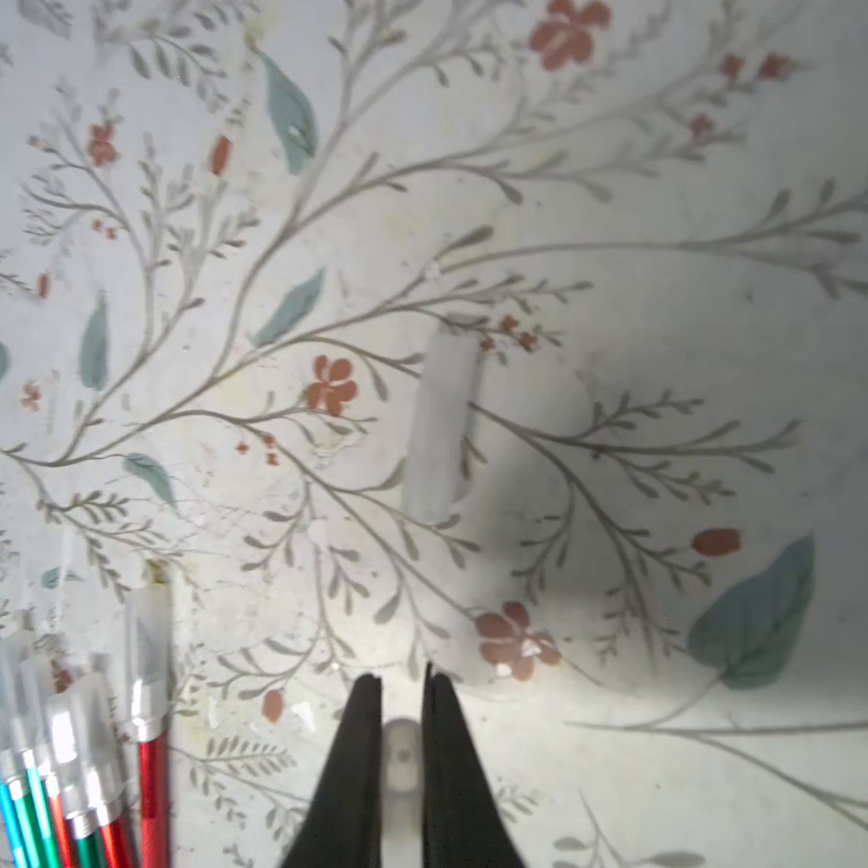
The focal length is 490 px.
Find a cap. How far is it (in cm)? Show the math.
Location: (148, 604)
Opposite edges: (148, 585), (148, 741)
Span in pixels = 741 − 585 = 156 px
Real span ≈ 4.9 cm
Distance = focal length × real span ÷ span in pixels = 490 × 4.9 ÷ 156 = 15.4 cm
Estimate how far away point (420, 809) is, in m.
0.089
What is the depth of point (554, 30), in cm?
10.2
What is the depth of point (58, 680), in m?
0.187
